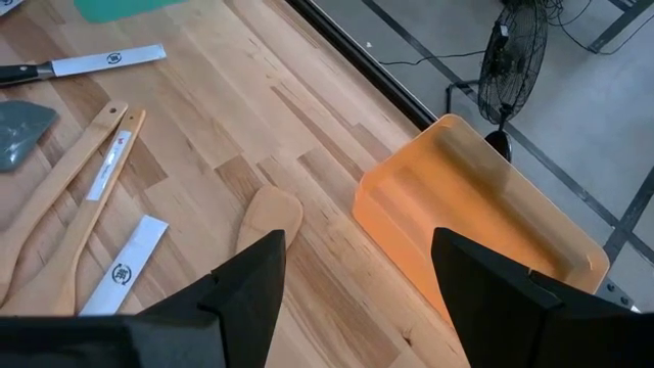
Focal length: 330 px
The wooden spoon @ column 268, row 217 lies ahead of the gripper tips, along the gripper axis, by 24.4 cm.
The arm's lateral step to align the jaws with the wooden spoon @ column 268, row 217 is 8.6 cm to the left.
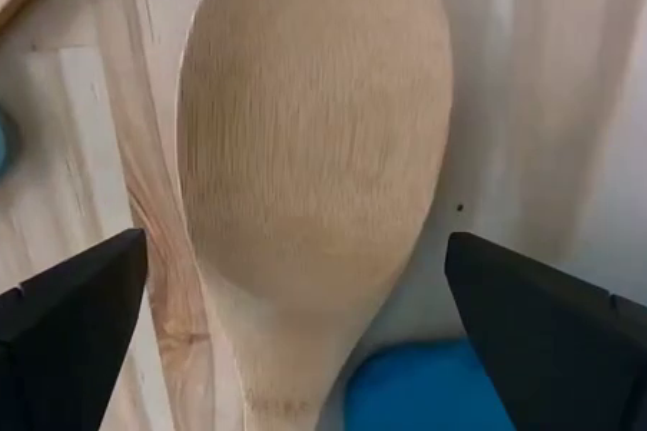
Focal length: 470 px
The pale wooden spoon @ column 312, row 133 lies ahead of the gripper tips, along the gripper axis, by 0.7 cm.
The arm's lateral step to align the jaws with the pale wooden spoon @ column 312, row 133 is 0.3 cm to the right.
